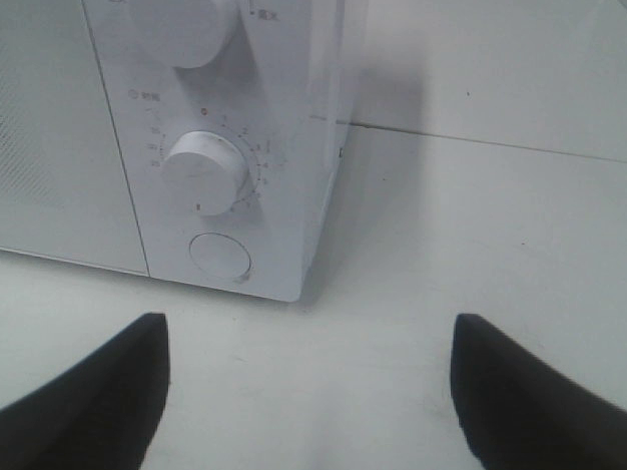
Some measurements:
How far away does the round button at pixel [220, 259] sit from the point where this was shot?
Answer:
284mm.
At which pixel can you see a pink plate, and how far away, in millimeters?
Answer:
Pink plate not found.
